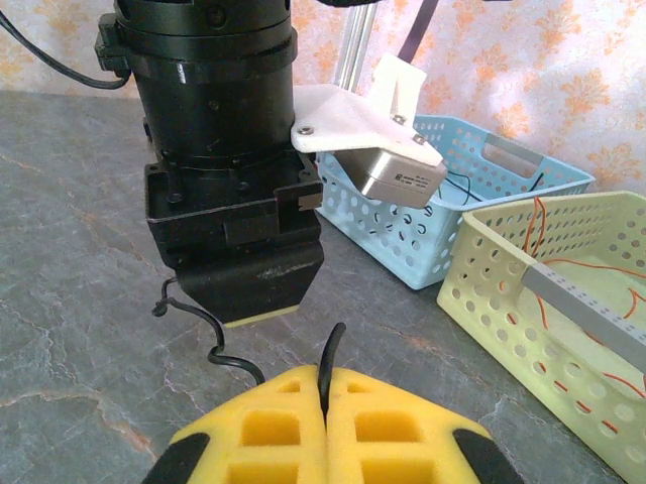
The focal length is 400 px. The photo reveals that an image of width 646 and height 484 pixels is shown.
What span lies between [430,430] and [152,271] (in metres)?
0.25

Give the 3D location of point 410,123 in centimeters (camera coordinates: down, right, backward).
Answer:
(-5.5, 4.0, -18.9)

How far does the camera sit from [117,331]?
0.23 m

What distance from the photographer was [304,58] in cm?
73.3

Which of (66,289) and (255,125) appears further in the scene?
(66,289)

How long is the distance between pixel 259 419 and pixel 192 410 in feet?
0.48

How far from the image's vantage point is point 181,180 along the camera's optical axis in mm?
143

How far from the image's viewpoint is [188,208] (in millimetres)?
133

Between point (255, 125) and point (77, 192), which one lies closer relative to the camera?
point (255, 125)

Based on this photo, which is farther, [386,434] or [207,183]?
[207,183]

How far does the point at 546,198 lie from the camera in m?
0.34

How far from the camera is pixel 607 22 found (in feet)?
1.46

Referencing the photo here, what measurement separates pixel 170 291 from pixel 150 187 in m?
0.14

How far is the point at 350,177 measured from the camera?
0.18 metres

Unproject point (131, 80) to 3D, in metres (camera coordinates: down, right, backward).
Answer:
(-0.242, -0.297, -0.595)

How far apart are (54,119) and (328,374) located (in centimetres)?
51.9

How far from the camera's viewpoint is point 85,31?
538 mm

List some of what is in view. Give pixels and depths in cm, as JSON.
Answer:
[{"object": "blue basket", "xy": [429, 238], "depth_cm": 29.4}]
